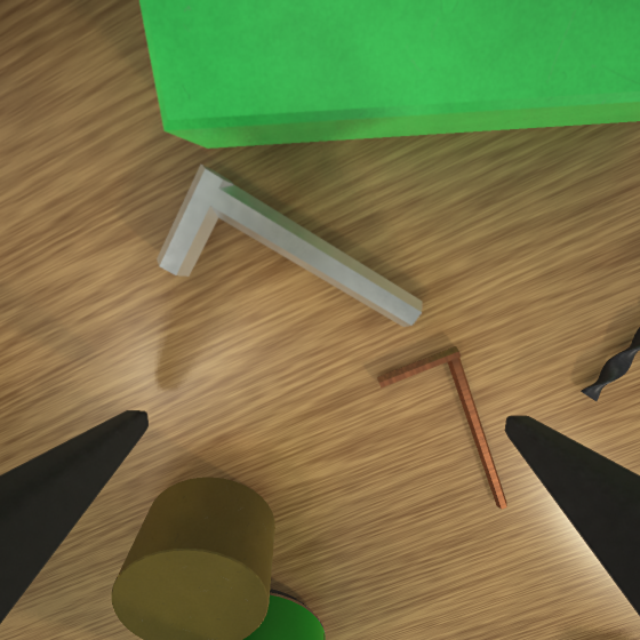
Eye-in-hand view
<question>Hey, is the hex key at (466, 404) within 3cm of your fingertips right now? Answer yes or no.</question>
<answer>no</answer>
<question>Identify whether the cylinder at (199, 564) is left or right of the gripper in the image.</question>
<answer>Left, that's it.</answer>
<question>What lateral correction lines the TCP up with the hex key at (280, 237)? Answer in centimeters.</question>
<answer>Around 1.2cm to the left.</answer>
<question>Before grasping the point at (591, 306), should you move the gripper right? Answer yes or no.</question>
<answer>yes</answer>
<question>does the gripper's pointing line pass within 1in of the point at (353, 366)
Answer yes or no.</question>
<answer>yes</answer>
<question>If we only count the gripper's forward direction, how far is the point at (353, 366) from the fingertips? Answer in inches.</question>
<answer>0.5in along the approach axis.</answer>
